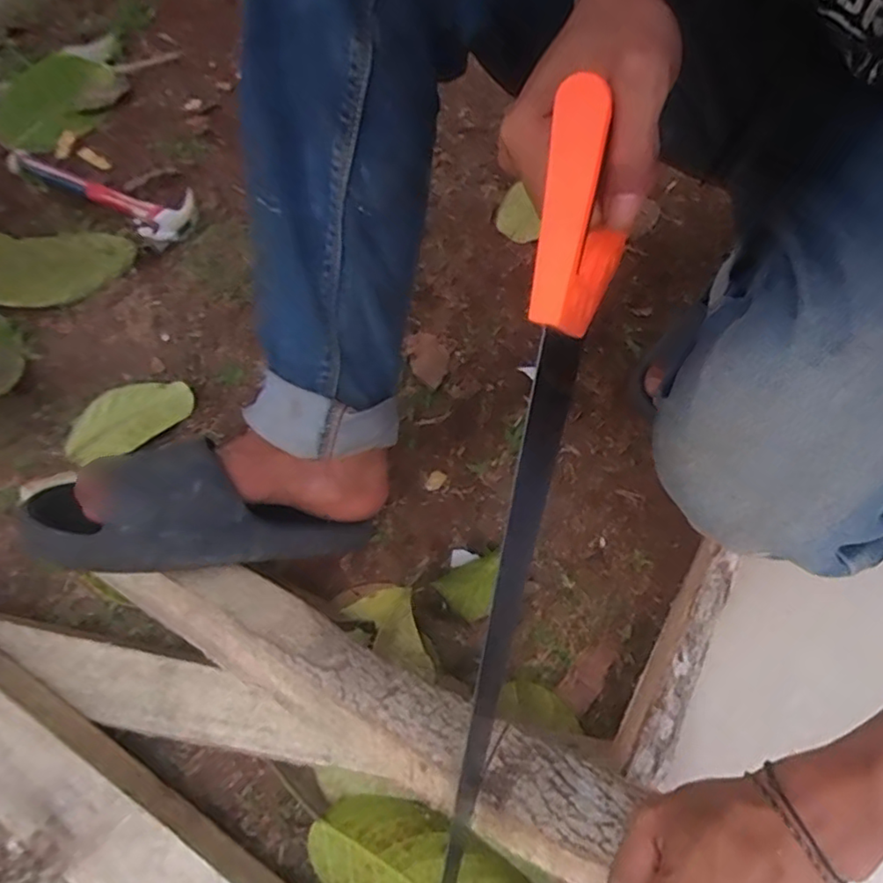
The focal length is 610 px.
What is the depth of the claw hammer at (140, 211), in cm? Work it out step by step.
Opposite edges: (8, 167), (196, 210)
Actual span across the view ≈ 25.1 cm
Span in the image = √((196 - 8)² + (210 - 167)²) = 193 px
Distance from the camera = focal length · actual span / span in the image = 610 · 25.1 / 193 = 79.3 cm
